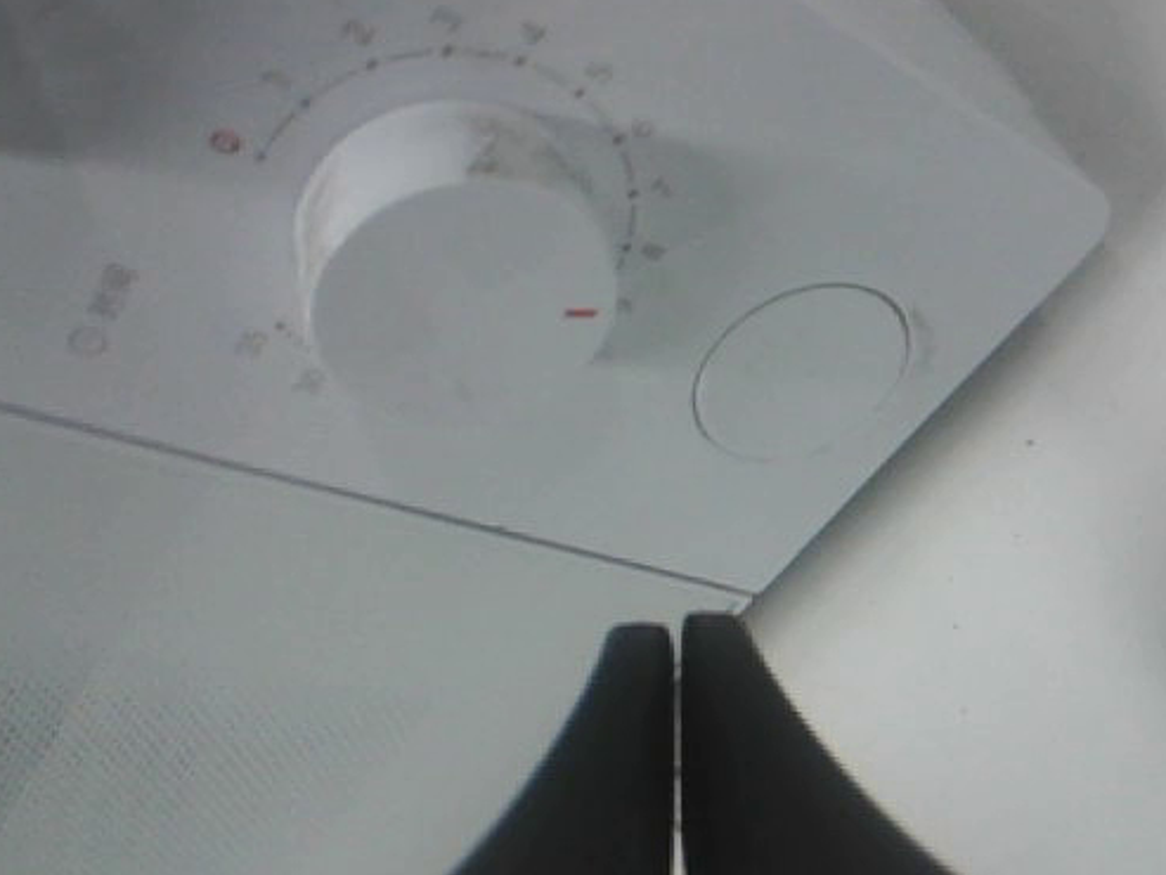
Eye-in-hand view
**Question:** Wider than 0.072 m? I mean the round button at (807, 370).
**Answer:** no

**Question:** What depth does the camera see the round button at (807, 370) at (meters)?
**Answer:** 0.184

